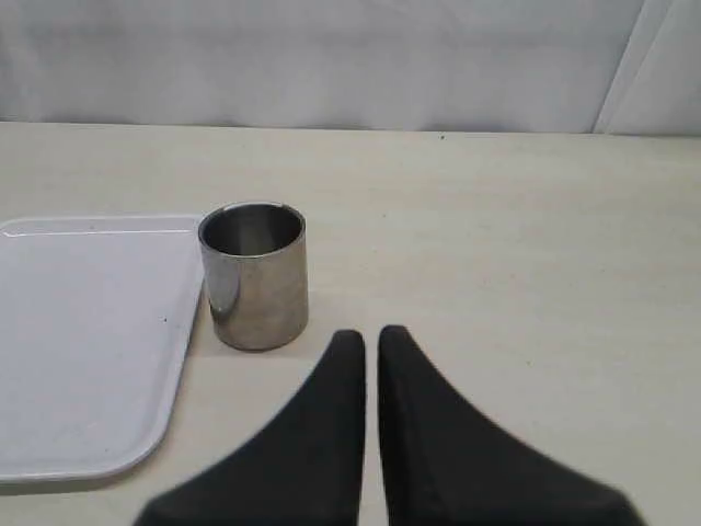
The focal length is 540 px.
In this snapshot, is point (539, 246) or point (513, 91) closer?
point (539, 246)

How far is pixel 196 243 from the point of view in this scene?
0.486 metres

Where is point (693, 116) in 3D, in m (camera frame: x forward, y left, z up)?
(0.708, -0.448, 0.161)

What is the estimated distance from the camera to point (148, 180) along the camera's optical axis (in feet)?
1.934

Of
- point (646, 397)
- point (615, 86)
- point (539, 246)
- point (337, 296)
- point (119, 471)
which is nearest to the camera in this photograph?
point (119, 471)

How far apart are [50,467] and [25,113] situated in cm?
58.6

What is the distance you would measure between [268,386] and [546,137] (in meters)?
0.524

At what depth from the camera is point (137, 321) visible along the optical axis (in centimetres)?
40.2

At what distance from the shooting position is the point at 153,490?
29.3cm

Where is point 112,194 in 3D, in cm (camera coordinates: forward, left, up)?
(56.3, 24.5, 4.8)

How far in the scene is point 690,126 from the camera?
715 millimetres

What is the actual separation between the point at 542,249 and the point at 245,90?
0.426 metres

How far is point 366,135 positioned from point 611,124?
32.3cm

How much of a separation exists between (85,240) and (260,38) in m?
0.330

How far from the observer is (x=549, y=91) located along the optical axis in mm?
693

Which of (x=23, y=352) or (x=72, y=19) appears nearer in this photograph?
(x=23, y=352)

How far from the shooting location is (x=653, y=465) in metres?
0.311

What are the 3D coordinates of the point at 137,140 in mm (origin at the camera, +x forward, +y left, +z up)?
(677, 264, 125)

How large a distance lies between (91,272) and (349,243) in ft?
0.719

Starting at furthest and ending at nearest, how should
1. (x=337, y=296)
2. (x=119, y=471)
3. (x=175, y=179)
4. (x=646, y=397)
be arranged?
(x=175, y=179)
(x=337, y=296)
(x=646, y=397)
(x=119, y=471)

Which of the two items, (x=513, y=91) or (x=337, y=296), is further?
(x=513, y=91)

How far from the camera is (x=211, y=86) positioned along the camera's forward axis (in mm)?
700

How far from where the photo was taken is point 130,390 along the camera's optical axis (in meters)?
0.348
